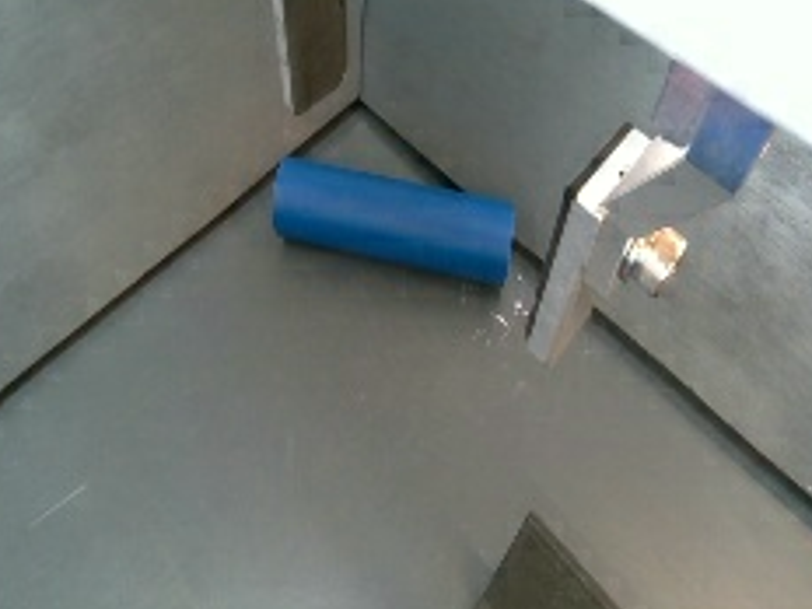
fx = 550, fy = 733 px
### How long is the long smooth dark blue cylinder, as best you can tell?
145 millimetres

